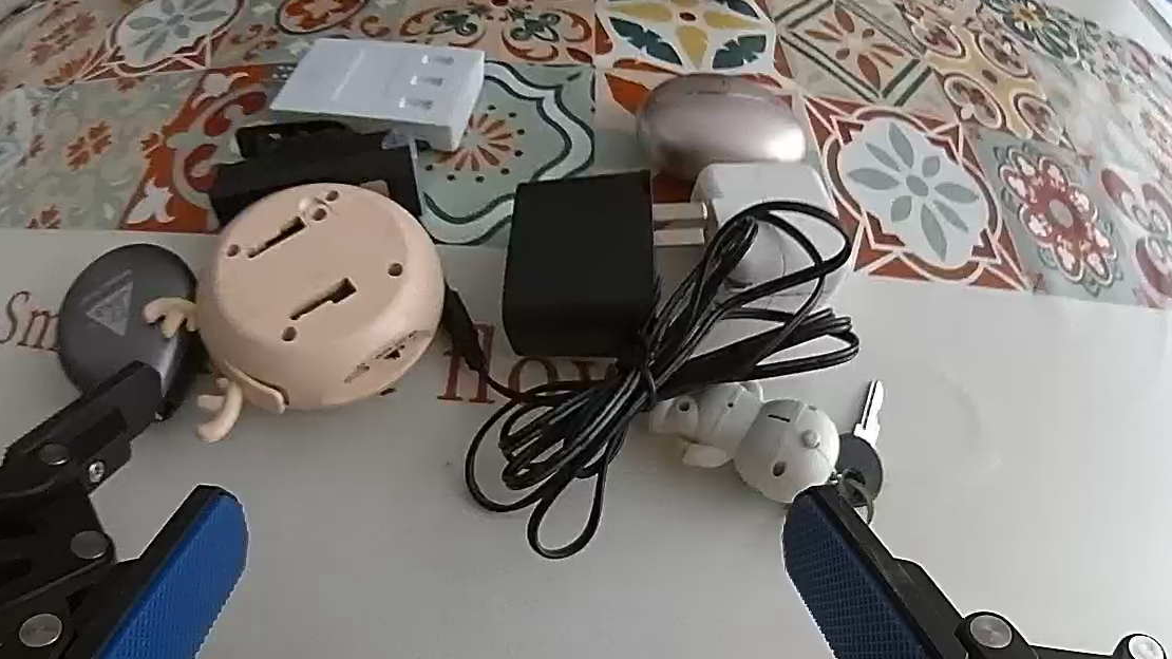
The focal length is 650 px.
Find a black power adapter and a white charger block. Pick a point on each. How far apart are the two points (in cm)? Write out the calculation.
Black power adapter: at (578, 266), depth: about 17.3 cm
White charger block: at (373, 85), depth: about 23.7 cm
Gap in the image plane: about 10.3 cm
Depth gap = 23.7 - 17.3 = 6.4 cm
Straight-line distance = sqrt(gap in the image plane^2 + depth gap^2) = sqrt(10.3^2 + 6.4^2) = 12.1 cm
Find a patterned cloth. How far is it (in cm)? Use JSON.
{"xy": [1000, 142], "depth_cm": 24.8}
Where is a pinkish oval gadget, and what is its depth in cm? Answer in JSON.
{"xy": [325, 285], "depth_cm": 16.6}
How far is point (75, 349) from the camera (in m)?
0.169
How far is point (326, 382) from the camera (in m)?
0.159
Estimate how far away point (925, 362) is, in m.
0.188
